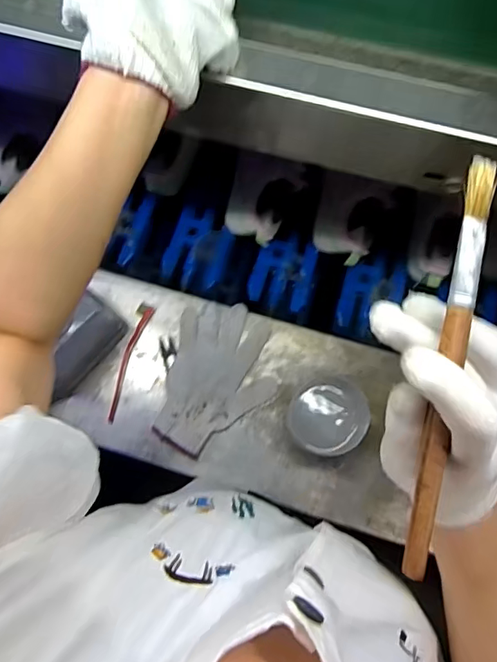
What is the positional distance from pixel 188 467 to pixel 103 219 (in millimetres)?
412

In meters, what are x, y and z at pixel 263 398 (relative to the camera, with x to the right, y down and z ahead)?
(0.020, 0.092, 0.667)

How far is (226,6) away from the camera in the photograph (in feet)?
1.025

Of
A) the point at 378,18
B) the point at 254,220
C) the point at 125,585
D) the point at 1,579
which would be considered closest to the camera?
the point at 1,579

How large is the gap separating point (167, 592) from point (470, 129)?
0.350 meters

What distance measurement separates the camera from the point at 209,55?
1.017 ft

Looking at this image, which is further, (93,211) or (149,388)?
(149,388)

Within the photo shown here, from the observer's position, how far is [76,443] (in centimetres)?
25.6

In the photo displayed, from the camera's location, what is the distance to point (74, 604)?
22.0 centimetres

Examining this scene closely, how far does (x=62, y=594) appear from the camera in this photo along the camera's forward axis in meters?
0.220

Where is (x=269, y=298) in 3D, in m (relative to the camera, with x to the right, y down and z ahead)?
(0.032, -0.051, 0.745)

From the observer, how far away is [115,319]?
682 mm

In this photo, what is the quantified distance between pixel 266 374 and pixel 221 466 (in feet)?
0.446

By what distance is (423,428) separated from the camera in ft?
0.752

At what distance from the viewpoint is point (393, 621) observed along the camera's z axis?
319 millimetres

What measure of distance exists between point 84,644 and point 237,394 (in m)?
0.464

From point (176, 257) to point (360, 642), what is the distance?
1.933 ft

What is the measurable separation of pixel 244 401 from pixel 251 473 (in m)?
0.094

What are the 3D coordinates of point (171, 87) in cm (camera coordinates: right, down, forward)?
(-4.9, -15.6, 29.9)

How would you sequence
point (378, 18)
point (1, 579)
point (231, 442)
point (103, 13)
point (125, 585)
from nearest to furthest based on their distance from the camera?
point (1, 579) → point (125, 585) → point (103, 13) → point (378, 18) → point (231, 442)

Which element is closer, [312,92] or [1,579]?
[1,579]

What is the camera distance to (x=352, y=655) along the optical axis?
0.922 feet

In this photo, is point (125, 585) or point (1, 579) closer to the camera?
point (1, 579)
